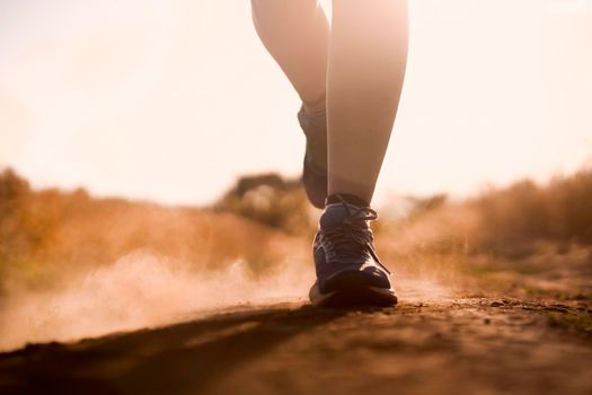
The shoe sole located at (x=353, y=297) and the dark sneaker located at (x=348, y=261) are 2.2 inches apart.
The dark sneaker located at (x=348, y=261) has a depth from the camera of 44.0 inches.
